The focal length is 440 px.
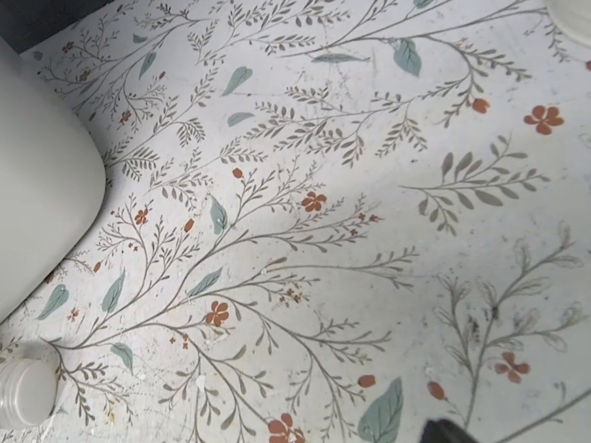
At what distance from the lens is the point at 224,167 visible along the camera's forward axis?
1.056 feet

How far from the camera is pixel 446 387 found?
0.225 meters

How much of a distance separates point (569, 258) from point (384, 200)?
8.7cm

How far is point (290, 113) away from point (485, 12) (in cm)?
13.5

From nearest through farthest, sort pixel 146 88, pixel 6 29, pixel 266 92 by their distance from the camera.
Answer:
pixel 266 92, pixel 146 88, pixel 6 29

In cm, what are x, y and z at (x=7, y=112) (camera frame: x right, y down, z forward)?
(-18.4, -6.5, 24.6)

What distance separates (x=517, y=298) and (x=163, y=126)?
0.276m

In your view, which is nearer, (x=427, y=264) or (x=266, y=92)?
(x=427, y=264)

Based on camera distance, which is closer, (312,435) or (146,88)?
(312,435)

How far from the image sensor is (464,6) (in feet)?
1.019

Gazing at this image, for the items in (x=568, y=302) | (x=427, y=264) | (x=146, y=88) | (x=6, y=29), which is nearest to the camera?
(x=568, y=302)

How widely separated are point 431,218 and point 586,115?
8.9 centimetres

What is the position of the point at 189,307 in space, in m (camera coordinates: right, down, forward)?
(-0.072, 0.052, 0.283)

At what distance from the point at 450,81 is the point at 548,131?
0.061 m

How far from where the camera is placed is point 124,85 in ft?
1.337

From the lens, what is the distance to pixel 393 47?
1.036 ft

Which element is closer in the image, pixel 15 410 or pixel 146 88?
pixel 15 410

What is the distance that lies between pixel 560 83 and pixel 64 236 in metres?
0.330

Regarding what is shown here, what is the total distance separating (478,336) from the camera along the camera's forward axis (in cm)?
23.0

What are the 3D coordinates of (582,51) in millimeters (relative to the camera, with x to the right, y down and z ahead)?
(152, -89, 272)

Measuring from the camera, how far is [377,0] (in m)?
0.339

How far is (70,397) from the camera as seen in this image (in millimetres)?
284

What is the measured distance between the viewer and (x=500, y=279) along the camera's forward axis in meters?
0.237
